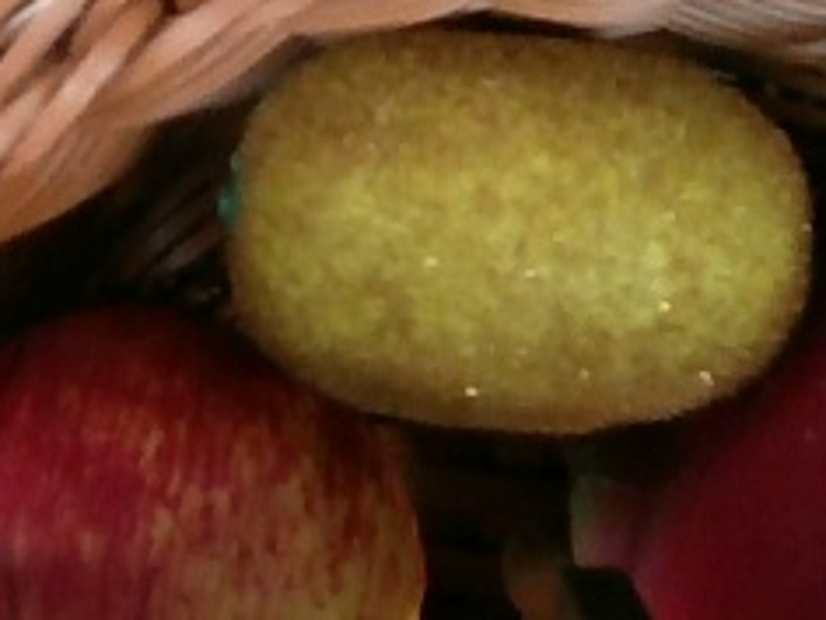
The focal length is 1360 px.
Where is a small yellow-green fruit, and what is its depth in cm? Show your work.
Position in the image: (491, 229)
Edges: (234, 212), (810, 253)
Apparent size = √((810 - 234)² + (253 - 212)²) = 577 px
Actual size ≈ 6.3 cm
Depth = focal length × actual size / apparent size = 1360 × 6.3 / 577 = 14.8 cm
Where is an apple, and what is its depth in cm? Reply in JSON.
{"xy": [134, 579], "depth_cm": 14.3}
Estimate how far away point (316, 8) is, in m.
0.141
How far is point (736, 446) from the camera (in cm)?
15.0
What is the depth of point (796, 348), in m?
0.152
